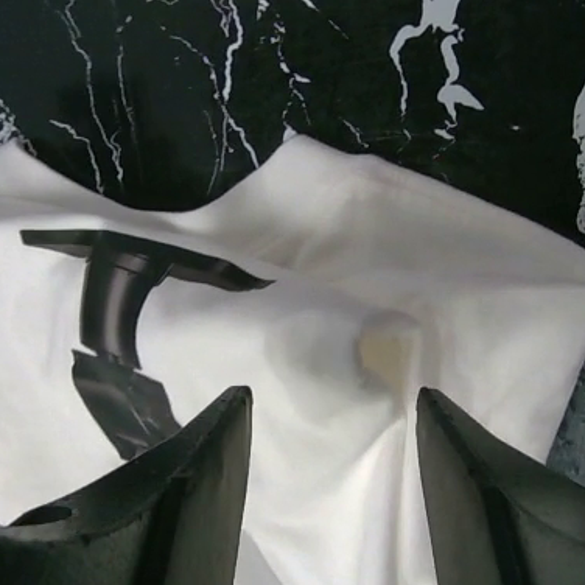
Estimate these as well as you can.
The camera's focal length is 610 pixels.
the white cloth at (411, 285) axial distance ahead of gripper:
4.1 cm
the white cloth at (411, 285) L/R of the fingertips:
Right
